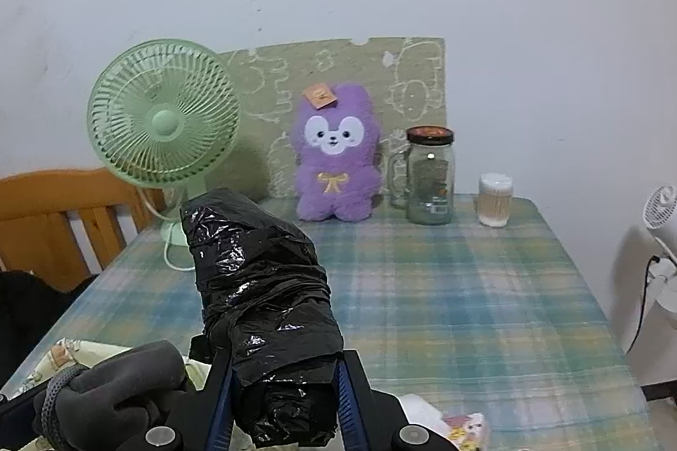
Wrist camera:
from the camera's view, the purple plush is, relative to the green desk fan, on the right.
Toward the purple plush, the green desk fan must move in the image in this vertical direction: down.
